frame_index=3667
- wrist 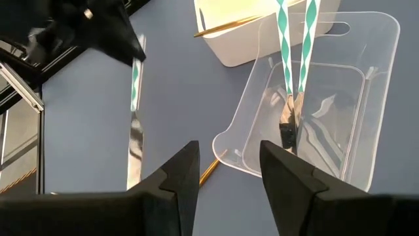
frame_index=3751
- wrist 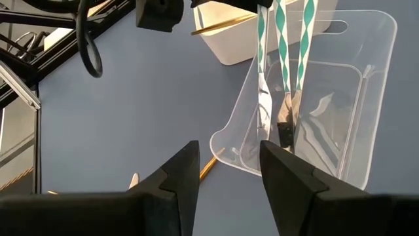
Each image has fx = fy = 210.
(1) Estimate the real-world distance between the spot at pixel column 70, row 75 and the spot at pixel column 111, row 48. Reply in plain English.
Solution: Straight-line distance, the spot at pixel column 70, row 75 to the spot at pixel column 111, row 48: 0.130 m.
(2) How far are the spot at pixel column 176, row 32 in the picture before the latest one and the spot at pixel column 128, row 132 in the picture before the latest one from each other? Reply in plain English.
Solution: As the crow flies, the spot at pixel column 176, row 32 in the picture before the latest one to the spot at pixel column 128, row 132 in the picture before the latest one is 0.233 m.
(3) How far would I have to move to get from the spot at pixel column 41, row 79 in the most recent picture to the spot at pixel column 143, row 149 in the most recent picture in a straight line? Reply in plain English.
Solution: Measured in 3D, the distance from the spot at pixel column 41, row 79 in the most recent picture to the spot at pixel column 143, row 149 in the most recent picture is 0.451 m.
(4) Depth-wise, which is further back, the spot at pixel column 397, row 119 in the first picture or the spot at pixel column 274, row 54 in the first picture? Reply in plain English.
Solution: Comparing the spot at pixel column 274, row 54 in the first picture and the spot at pixel column 397, row 119 in the first picture, the more distant object is the spot at pixel column 274, row 54 in the first picture.
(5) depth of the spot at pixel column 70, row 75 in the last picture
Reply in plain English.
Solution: The spot at pixel column 70, row 75 in the last picture lies at roughly 0.540 m from the camera.
